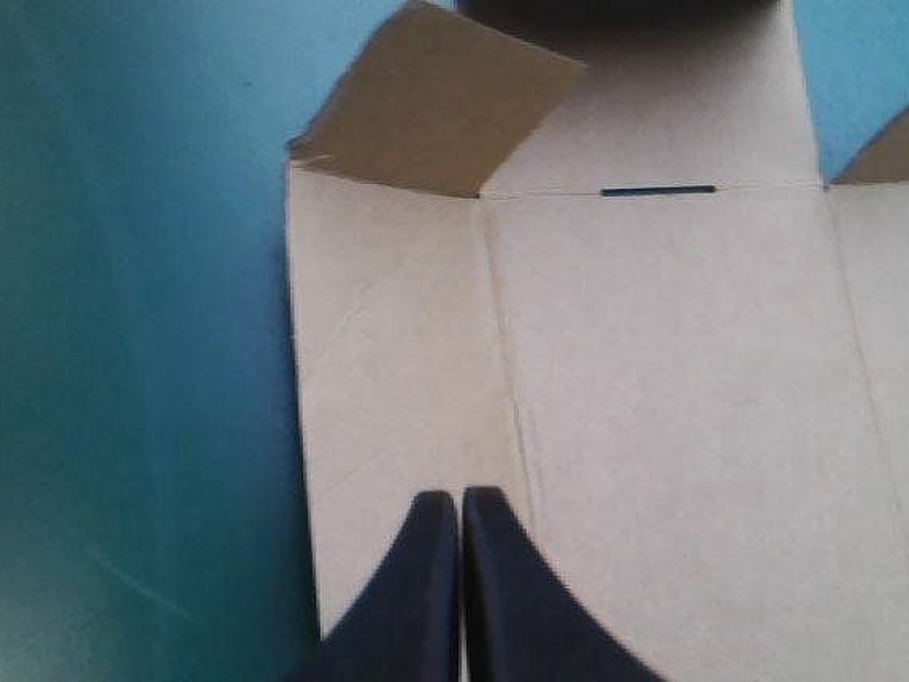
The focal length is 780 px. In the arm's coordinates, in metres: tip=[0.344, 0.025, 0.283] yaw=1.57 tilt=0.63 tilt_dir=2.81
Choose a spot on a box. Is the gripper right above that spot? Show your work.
Box: pixel (667, 429)
Going straight down, the gripper lands at: (342, 534)
Offset right in the image ≈ 0.147 m
Offset up in the image ≈ 0.042 m
Image right, in the arm's axes = (cos(yaw), sin(yaw)) = (cos(1.57), sin(1.57)) = (0.001, 1.000)
Image up, in the arm's axes = (-sin(yaw), cos(yaw)) = (-1.000, 0.001)
Move = offset right × image right + offset up × image up = 0.147 × (0.001, 1.000) + 0.042 × (-1.000, 0.001) = (-0.042, 0.147) m
New position = tip + move = (0.344, 0.025) + (-0.042, 0.147) = (0.302, 0.172) m
Length of the move = √((-0.042)² + 0.147²) = 0.153 m
Lined up (within 0.02 m)? 0.153 ≥ 0.02, so no
